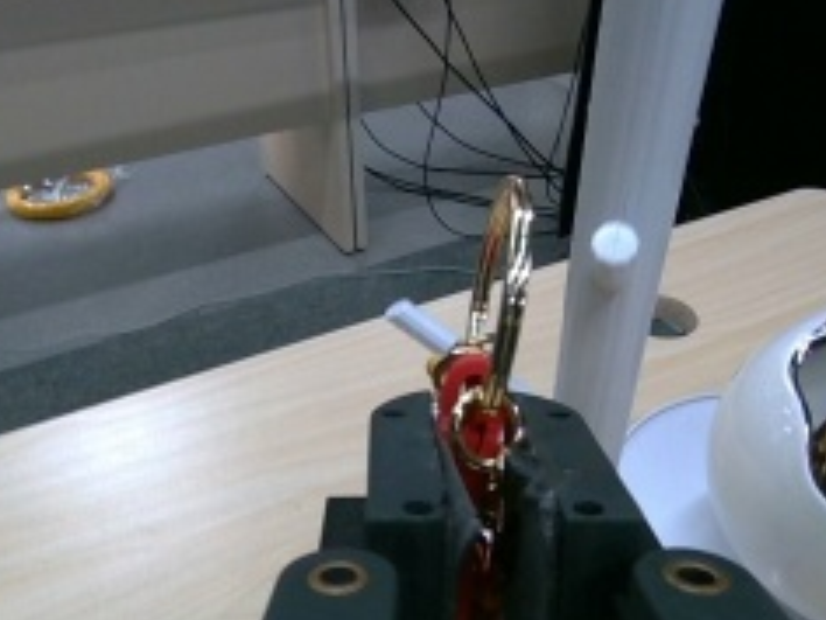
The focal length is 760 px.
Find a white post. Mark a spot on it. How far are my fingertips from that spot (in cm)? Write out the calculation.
Where the fingertips would meet: pixel (474, 453), depth ≈ 11.4 cm
White post: pixel (614, 260), depth ≈ 15.5 cm
Forward = object depth − fingertip depth = 15.5 − 11.4 = 4.1 cm
Right of the fingertips ≈ 3.2 cm
Down from the fingertips ≈ -3.6 cm
Total distance = √(forward² + right² + down²) = √(4.1² + 3.2² + (-3.6)²) = 6.3 cm
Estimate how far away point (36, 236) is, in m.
1.99
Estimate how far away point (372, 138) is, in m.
2.09
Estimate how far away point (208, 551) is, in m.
0.34
